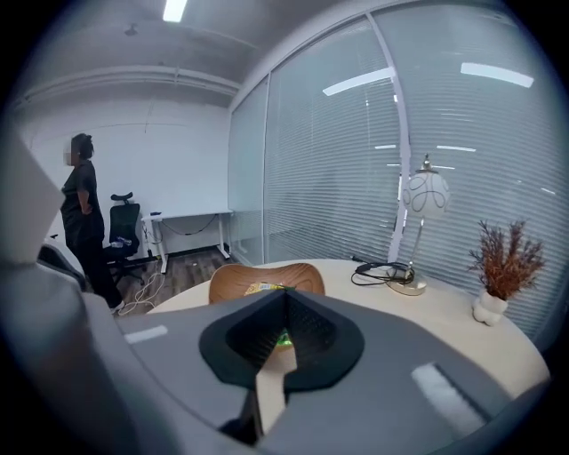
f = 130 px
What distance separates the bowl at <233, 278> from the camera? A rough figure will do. around 0.3 m
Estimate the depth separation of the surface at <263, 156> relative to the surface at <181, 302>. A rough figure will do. around 0.9 m
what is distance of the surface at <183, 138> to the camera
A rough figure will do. around 1.5 m
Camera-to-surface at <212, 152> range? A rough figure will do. around 1.8 m
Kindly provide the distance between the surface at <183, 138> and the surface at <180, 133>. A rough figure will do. around 0.1 m
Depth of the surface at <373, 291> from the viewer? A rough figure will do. around 0.3 m
